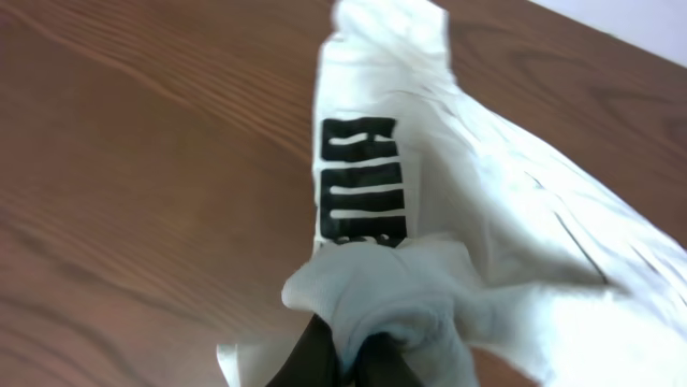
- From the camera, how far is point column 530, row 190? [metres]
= 0.340
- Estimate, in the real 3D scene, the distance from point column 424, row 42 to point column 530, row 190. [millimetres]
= 196
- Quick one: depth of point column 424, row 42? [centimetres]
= 38.7
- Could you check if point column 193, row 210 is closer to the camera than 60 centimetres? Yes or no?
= Yes.
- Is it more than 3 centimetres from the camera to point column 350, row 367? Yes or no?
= Yes.
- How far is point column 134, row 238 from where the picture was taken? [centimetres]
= 33.1
